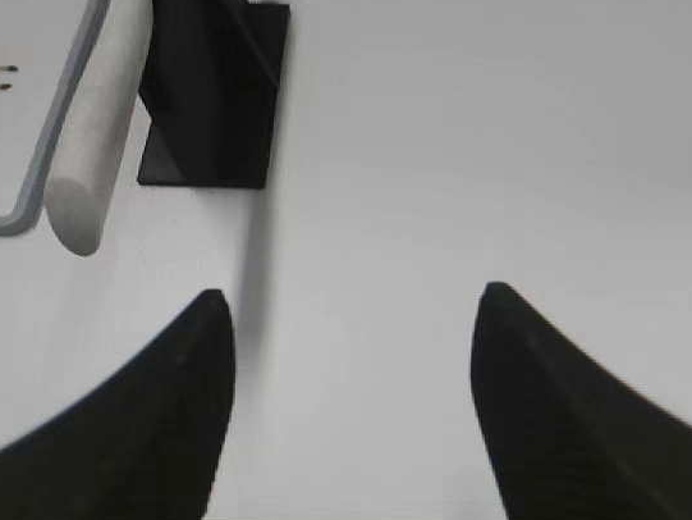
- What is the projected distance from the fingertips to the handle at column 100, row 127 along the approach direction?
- 0.125 m
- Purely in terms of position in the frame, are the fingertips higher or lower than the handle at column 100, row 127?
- lower
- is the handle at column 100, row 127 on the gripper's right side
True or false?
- false
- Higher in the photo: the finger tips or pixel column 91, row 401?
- the finger tips
